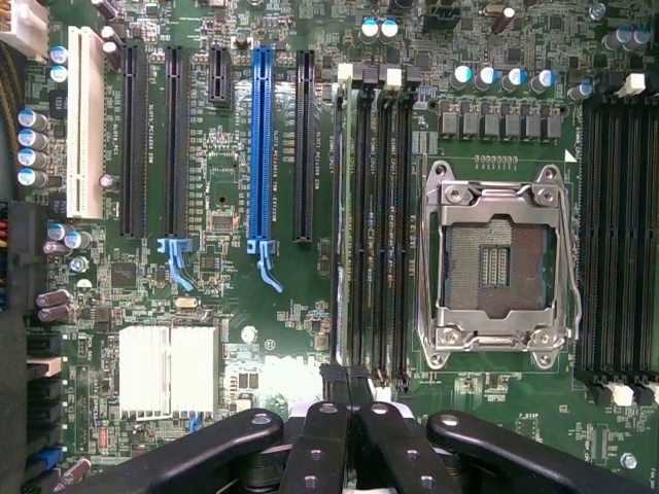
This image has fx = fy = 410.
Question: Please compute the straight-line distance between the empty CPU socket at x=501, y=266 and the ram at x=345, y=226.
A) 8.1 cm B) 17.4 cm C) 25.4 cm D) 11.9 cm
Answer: A)

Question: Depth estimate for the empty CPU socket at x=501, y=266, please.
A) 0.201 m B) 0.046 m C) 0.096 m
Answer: A)

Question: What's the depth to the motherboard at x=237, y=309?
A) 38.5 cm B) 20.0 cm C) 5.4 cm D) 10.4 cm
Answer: B)

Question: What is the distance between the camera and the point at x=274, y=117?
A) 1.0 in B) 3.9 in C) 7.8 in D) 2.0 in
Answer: C)

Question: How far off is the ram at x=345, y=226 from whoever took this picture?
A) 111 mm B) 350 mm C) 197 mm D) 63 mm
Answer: C)

